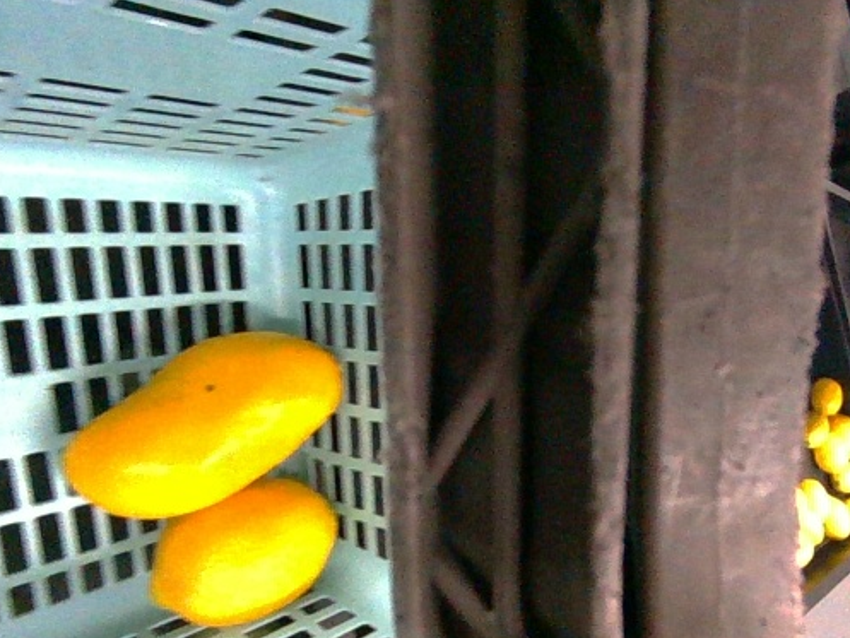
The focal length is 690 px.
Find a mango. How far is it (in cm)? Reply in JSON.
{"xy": [204, 426], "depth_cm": 26.3}
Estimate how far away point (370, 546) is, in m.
0.322
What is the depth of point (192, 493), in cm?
26.7
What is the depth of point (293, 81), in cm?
20.9
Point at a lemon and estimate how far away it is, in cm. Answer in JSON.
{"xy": [248, 548], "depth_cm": 28.9}
